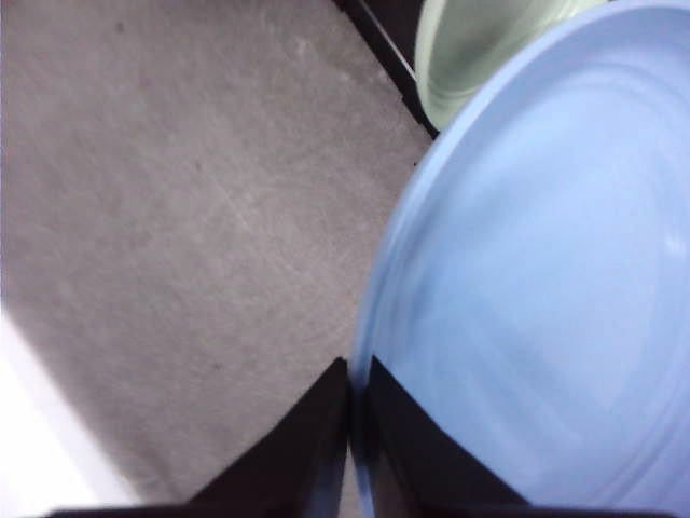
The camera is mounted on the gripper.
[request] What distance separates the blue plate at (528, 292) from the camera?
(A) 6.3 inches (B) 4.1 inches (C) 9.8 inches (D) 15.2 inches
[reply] A
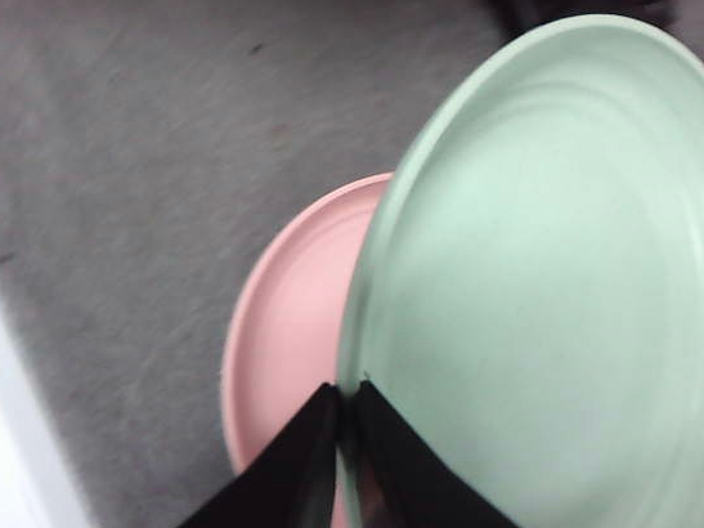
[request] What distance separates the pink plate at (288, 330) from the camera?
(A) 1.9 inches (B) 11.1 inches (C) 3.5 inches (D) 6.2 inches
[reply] B
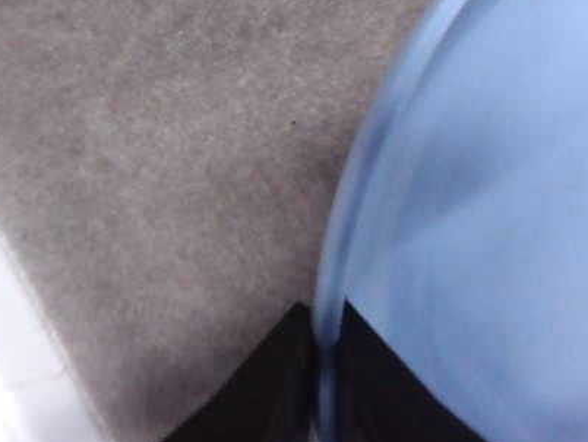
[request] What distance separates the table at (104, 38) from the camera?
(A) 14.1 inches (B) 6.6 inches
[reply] B
